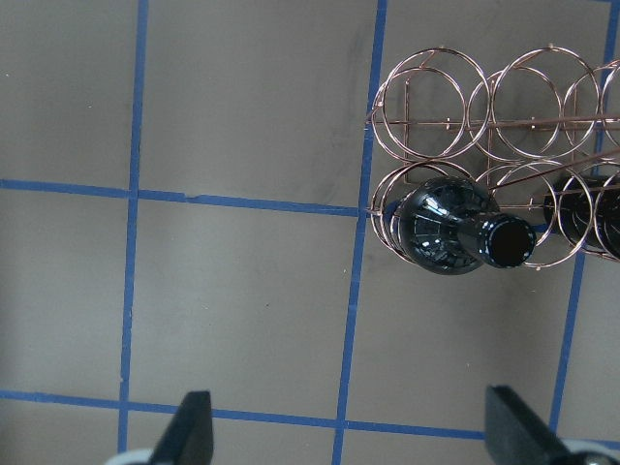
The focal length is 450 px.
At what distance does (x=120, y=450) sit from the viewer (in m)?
0.510

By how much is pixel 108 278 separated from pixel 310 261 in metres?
0.221

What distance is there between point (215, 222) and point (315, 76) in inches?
7.31

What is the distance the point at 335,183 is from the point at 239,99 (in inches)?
5.23

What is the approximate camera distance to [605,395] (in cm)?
49.8

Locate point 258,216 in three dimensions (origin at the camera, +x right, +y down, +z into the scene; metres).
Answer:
(-0.061, -0.014, 0.479)

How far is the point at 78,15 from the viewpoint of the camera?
0.457 meters

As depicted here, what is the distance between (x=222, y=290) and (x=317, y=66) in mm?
257

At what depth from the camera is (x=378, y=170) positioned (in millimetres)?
474

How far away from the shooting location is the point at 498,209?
12.32 inches

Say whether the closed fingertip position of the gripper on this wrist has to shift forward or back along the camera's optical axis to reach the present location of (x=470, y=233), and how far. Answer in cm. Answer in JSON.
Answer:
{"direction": "forward", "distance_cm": 8.8}

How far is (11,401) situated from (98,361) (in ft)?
0.376

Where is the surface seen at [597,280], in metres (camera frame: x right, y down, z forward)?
(0.306, 0.055, 0.484)

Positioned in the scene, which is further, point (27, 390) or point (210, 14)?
point (27, 390)

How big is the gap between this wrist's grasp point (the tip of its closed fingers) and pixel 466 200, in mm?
189

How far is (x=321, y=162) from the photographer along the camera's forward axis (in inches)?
18.60

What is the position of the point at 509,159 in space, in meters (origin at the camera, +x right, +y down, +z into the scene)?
(0.204, -0.074, 0.473)

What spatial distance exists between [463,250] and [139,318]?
1.191ft

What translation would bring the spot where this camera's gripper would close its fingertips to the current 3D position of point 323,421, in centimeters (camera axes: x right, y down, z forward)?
(-0.2, 15.6, 34.4)

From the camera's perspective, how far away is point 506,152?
0.472m

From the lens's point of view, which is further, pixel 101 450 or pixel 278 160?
pixel 101 450

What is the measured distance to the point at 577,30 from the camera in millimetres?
457

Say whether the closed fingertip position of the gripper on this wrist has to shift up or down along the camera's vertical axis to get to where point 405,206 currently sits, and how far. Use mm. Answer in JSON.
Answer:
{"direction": "up", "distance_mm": 77}

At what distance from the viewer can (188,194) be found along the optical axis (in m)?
0.477

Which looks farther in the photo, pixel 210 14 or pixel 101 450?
pixel 101 450
